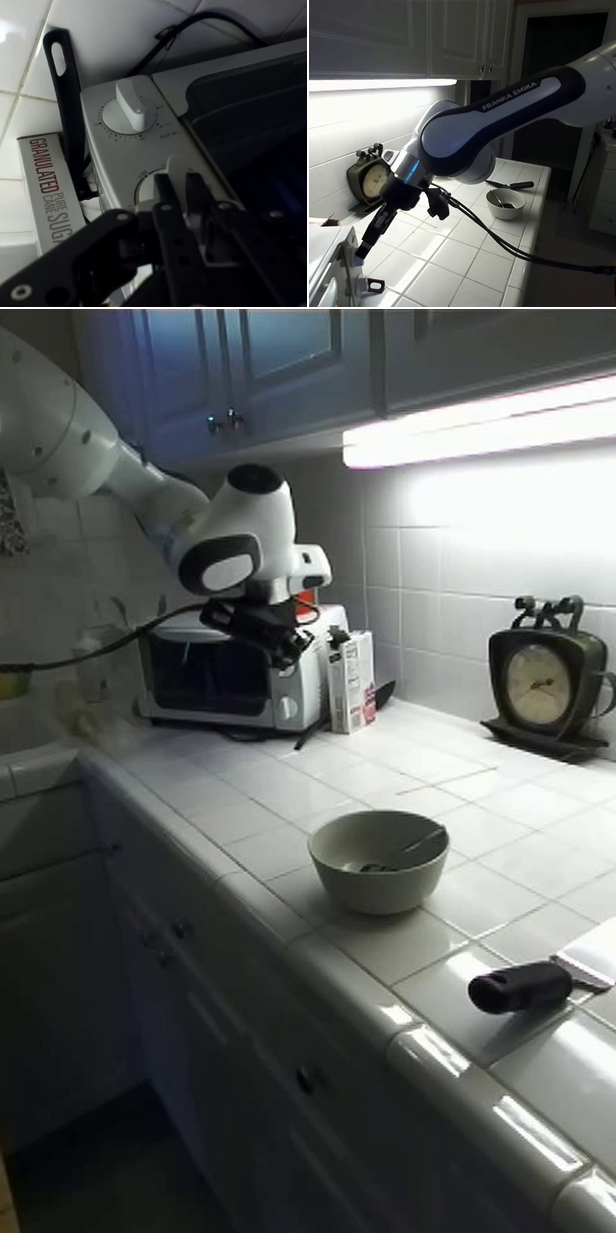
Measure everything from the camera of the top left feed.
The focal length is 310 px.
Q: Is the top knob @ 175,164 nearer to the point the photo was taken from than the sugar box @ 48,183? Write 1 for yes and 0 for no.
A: 1
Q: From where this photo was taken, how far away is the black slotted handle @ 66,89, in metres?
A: 0.252
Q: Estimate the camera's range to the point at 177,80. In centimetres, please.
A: 26.8
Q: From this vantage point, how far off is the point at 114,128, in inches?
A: 8.9
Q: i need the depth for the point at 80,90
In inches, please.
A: 10.0
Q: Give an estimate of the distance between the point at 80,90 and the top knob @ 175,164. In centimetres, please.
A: 11.6
